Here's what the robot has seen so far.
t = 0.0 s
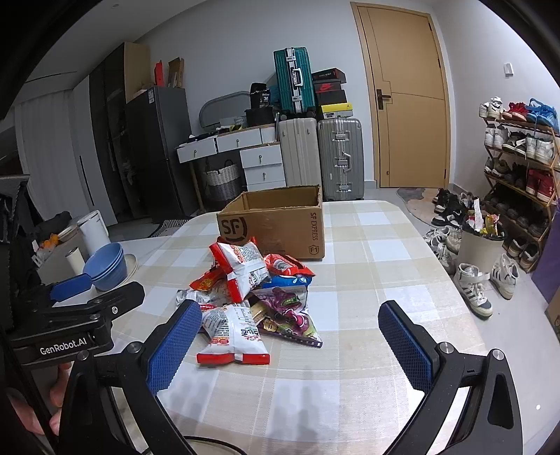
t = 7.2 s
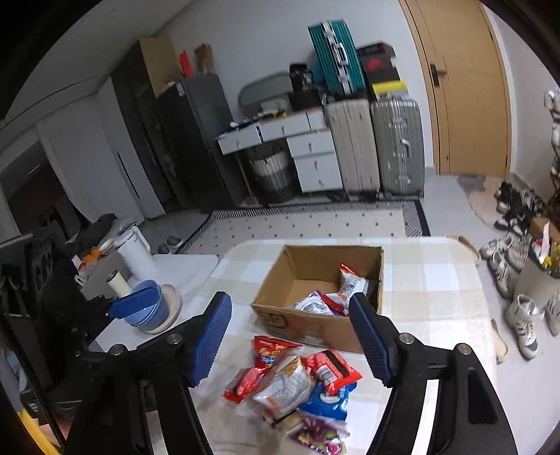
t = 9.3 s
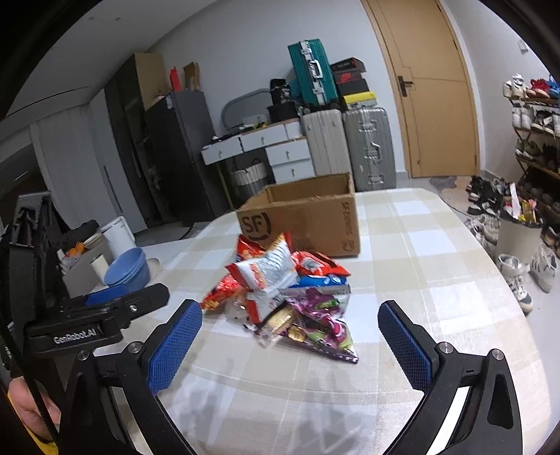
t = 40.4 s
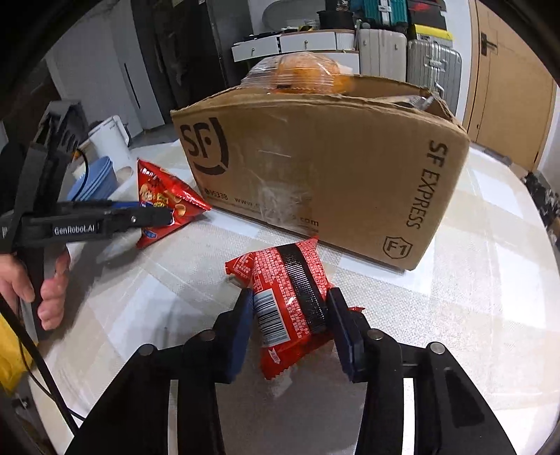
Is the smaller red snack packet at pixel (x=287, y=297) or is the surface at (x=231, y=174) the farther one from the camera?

The surface at (x=231, y=174) is further away.

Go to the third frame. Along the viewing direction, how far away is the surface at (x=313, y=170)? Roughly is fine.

74 inches.

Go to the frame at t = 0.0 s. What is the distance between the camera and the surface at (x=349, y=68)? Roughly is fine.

Depth: 68 inches.

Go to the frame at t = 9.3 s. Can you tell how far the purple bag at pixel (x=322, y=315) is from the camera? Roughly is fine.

Roughly 9 inches from the viewpoint.

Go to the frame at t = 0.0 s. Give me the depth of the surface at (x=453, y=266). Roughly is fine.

The camera is 39 inches from the surface at (x=453, y=266).

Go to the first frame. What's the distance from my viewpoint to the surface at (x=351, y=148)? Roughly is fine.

Looks like 66 inches.

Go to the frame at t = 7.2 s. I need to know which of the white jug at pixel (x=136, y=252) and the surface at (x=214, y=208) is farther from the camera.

It would be the surface at (x=214, y=208).

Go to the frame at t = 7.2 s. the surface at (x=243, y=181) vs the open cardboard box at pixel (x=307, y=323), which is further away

The surface at (x=243, y=181) is more distant.

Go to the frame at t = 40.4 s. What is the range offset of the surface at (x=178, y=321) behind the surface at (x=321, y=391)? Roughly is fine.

It's 2 inches farther away.

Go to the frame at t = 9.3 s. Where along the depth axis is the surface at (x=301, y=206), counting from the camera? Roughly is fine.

Depth: 14 inches.

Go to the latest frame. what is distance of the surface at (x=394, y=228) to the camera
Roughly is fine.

Maybe 5 inches.

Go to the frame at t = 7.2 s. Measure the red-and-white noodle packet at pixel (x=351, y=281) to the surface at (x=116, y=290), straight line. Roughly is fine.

Just about 42 inches.

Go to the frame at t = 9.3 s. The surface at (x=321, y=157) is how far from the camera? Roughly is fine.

Roughly 69 inches from the viewpoint.

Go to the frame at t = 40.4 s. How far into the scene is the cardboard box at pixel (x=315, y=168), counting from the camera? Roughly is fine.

Maybe 5 inches.

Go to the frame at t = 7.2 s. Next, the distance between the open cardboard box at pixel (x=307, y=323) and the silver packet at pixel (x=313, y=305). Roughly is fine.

Looks like 3 inches.

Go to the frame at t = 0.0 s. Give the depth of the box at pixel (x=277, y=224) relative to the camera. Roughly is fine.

Looks like 17 inches.

